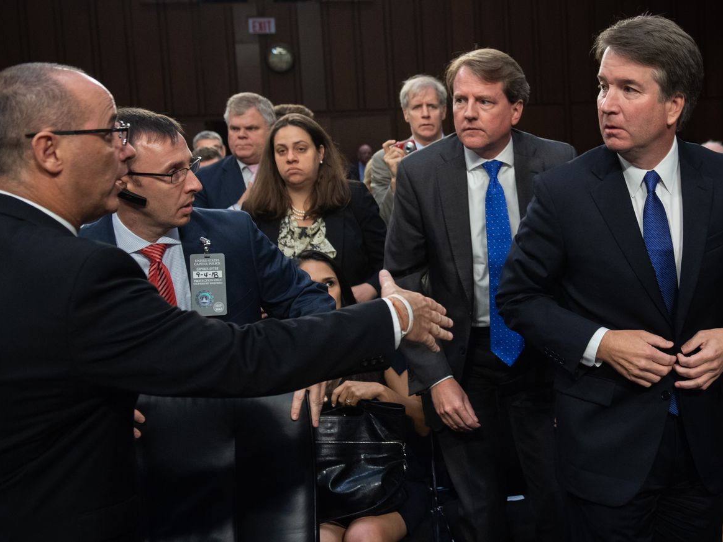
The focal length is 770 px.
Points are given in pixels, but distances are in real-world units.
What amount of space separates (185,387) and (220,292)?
2.90 feet

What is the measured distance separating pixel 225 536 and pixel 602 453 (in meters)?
0.84

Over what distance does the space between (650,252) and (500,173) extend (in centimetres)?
80

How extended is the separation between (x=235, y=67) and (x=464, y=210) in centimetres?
722

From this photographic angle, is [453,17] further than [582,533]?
Yes

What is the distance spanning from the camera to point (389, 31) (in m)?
9.26

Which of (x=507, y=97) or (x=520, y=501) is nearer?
(x=507, y=97)

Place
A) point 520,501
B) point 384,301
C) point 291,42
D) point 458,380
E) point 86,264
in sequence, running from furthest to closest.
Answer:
1. point 291,42
2. point 520,501
3. point 458,380
4. point 384,301
5. point 86,264

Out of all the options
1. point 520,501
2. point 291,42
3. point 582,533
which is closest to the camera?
point 582,533

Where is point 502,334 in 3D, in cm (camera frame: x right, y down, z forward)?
(42, 19, 230)

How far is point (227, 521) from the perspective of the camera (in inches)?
62.6

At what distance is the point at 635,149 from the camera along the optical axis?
174cm

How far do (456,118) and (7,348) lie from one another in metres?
1.59

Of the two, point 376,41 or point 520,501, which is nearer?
point 520,501

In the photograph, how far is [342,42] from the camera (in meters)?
9.19

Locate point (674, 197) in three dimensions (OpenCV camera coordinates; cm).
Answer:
(73, -17, 178)

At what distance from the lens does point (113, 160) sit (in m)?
1.39

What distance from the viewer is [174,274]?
7.24 ft

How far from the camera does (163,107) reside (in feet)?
29.6

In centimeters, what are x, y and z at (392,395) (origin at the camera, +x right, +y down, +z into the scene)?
(11, 45, 280)

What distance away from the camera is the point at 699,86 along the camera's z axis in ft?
5.85

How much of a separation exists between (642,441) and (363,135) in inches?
308

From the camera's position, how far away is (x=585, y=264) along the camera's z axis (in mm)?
1746
